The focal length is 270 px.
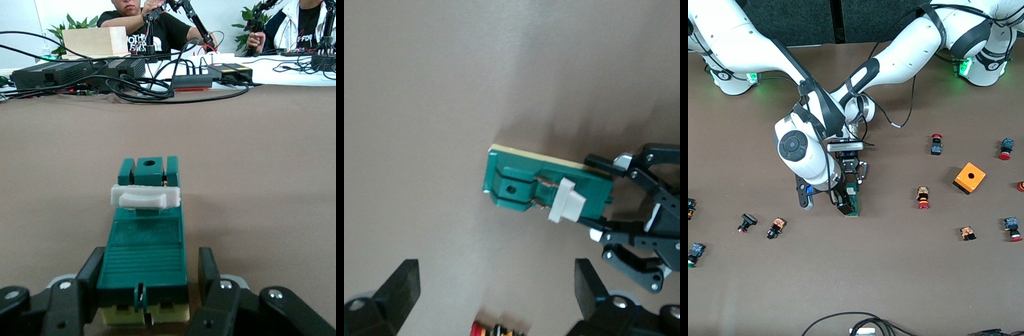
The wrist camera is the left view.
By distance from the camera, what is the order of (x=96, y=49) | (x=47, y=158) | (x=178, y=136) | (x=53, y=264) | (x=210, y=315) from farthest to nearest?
(x=96, y=49) → (x=178, y=136) → (x=47, y=158) → (x=53, y=264) → (x=210, y=315)

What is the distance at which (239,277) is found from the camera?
15.6 cm

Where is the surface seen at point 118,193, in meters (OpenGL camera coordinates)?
(-0.027, -0.014, -0.149)

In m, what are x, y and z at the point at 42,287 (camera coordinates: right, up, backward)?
(-0.075, -0.072, -0.163)

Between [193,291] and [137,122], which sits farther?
[137,122]

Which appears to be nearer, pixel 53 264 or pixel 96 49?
pixel 53 264

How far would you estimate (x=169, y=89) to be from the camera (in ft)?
1.866

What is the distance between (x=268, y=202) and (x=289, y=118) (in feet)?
0.768

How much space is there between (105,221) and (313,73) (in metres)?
0.773

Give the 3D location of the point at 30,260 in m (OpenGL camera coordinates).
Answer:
(-0.092, -0.062, -0.183)

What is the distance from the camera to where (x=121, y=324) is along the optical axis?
0.446 feet

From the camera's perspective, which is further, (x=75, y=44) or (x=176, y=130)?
(x=75, y=44)

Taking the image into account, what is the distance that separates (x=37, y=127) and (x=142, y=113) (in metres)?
0.172

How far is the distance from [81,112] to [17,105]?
0.178 metres

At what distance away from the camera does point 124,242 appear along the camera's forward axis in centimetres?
14.7

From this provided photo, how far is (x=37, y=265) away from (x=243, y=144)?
25.1 centimetres

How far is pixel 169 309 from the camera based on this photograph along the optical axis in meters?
0.129

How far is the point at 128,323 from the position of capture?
0.446 ft

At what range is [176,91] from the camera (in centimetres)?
63.1

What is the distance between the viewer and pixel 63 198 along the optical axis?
24.8 centimetres

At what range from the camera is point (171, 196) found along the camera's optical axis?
148mm

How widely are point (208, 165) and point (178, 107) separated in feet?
0.763

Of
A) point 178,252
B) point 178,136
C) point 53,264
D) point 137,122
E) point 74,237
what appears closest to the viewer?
point 178,252
